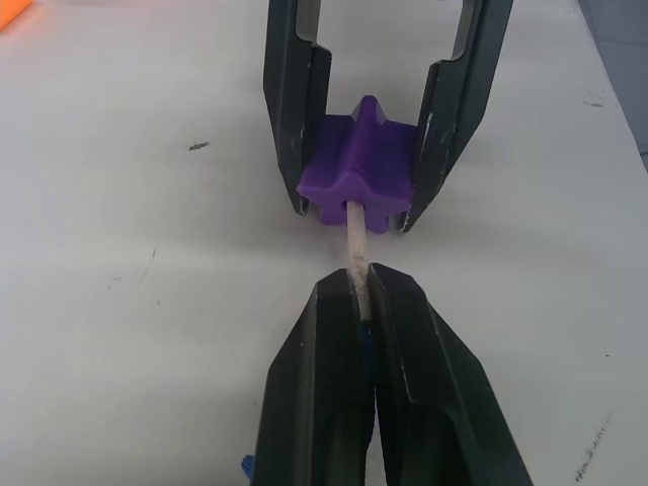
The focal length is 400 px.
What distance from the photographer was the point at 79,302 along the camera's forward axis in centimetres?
12.1

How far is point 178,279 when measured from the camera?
0.404 ft

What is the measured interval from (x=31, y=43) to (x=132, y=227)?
14.4cm

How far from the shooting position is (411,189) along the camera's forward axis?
11.1cm

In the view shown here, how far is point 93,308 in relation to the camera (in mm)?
119

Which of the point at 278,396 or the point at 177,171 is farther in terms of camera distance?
the point at 177,171

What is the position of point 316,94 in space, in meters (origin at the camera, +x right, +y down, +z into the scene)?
(-0.002, -0.041, 0.111)

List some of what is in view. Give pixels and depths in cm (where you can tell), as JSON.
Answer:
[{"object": "lace", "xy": [354, 243]}, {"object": "purple block", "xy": [362, 163], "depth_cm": 10.9}]

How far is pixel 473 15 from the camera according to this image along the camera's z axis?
0.307ft

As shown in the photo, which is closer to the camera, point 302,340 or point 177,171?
point 302,340

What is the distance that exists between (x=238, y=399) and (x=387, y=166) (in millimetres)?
75

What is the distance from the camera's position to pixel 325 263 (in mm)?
124

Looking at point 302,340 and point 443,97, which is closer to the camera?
point 302,340

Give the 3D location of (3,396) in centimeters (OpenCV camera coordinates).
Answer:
(-8.8, 4.2, 10.8)

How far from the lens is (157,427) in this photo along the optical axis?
101mm

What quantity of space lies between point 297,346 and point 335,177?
56mm

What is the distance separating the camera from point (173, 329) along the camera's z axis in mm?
115

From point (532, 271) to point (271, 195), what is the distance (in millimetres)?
87
